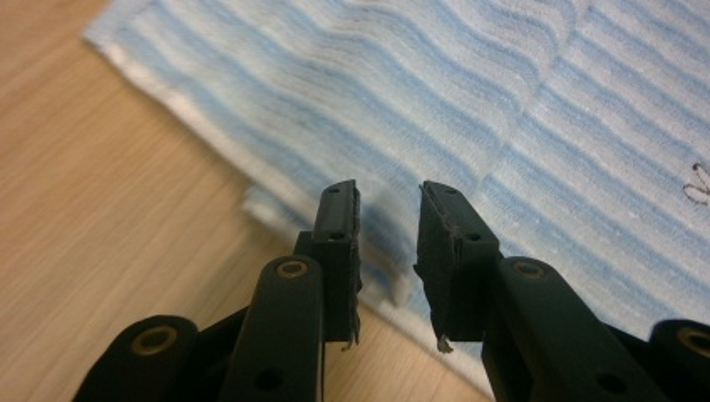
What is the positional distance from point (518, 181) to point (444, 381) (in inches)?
3.50

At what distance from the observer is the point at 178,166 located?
0.148 metres

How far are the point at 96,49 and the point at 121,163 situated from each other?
5.4 centimetres

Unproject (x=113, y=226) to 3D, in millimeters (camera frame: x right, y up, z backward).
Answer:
(-94, -10, -140)

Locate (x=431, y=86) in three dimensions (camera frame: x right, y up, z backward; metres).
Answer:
(0.035, 0.053, -0.167)

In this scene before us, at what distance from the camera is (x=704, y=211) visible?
0.540 ft

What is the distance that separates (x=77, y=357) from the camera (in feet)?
0.421

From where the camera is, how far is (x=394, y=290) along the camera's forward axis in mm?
145

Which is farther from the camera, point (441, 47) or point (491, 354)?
point (441, 47)

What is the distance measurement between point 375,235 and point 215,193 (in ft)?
0.220

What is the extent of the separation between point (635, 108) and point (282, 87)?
0.168m

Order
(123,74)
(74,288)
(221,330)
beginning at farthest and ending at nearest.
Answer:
(123,74) > (74,288) > (221,330)

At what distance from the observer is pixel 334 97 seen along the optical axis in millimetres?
161

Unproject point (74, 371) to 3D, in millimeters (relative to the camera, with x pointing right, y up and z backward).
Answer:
(-99, -60, -127)

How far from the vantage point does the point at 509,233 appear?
0.507ft

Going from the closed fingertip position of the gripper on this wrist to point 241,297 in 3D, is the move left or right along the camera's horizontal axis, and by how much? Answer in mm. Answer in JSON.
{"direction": "left", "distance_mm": 53}

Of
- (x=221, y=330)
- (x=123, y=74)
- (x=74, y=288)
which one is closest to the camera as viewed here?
(x=221, y=330)

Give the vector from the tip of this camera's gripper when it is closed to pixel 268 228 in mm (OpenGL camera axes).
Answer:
(-44, -3, -32)

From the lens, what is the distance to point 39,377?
12.6 centimetres

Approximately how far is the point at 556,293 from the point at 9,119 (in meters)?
0.199

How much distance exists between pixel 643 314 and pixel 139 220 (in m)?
0.209

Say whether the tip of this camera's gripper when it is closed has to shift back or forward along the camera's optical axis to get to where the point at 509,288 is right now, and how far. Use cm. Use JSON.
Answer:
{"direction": "back", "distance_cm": 4.6}

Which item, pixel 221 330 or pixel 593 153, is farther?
pixel 593 153

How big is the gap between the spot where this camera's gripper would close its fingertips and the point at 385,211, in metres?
0.038

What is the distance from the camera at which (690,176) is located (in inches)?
6.62

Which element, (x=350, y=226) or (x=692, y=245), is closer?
(x=350, y=226)

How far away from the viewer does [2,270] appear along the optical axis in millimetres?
133
